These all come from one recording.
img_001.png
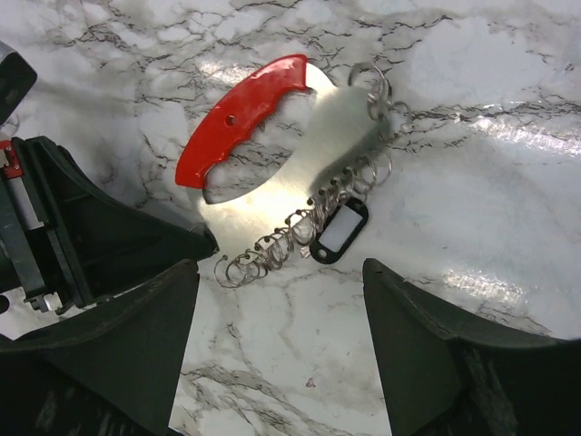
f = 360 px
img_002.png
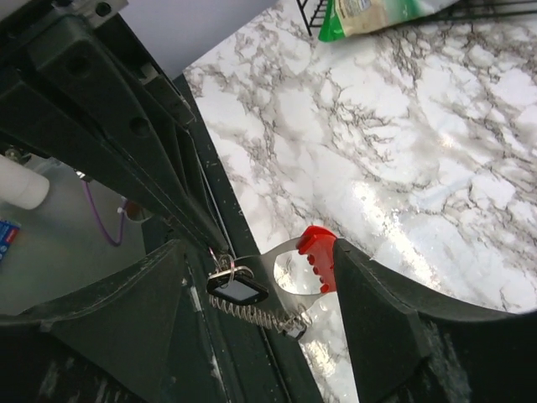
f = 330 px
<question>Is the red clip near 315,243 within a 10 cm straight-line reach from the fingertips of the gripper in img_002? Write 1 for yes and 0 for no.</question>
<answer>1</answer>
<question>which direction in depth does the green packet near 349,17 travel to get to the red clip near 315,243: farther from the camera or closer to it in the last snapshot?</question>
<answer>closer</answer>
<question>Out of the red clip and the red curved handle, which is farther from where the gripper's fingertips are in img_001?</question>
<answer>the red clip</answer>
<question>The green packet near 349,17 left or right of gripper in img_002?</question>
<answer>right</answer>
